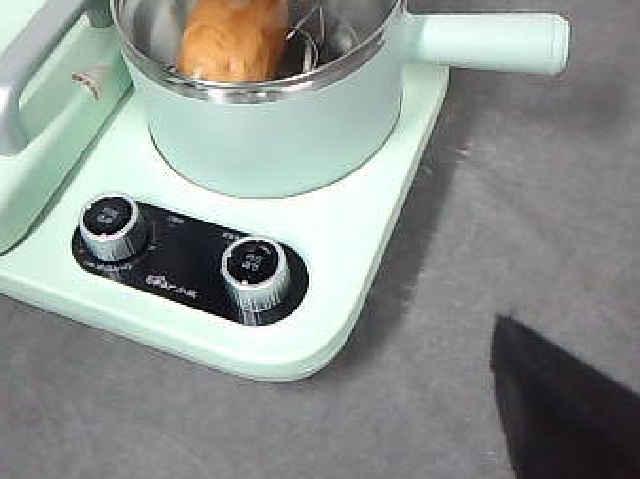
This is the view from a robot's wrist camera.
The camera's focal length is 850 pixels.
Q1. Are the gripper fingertips closer than 7.4 inches to the potato? Reply YES or NO.
A1. NO

